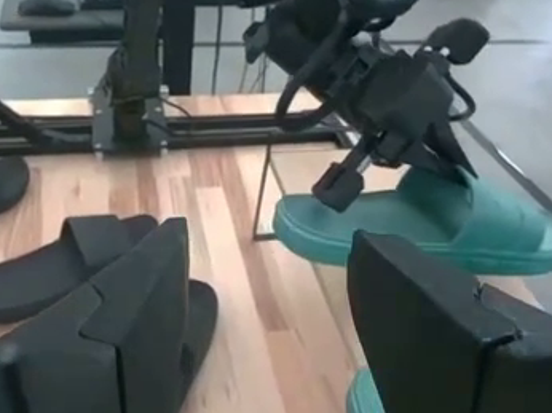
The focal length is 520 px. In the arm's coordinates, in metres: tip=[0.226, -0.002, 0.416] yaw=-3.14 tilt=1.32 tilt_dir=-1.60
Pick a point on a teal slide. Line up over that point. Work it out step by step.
Teal slide: pixel (466, 222)
Spot straight below the gripper: below the image
Error right in the image ≈ 0.207 m
Error up in the image ≈ 0.226 m
Image right, in the arm's axes = (cos(yaw), sin(yaw)) = (cos(-3.14), sin(-3.14)) = (-1.000, -0.002)
Image up, in the arm's axes = (-sin(yaw), cos(yaw)) = (0.002, -1.000)
Move = error right × image right + error up × image up = 0.207 × (-1.000, -0.002) + 0.226 × (0.002, -1.000) = (-0.207, -0.226) m
Target = tip + move = (0.226, -0.002) + (-0.207, -0.226) = (0.019, -0.228) m
Distance to move = √((-0.207)² + (-0.226)²) = 0.306 m
Already lined up (within 0.02 m)? 0.306 ≥ 0.02, so no
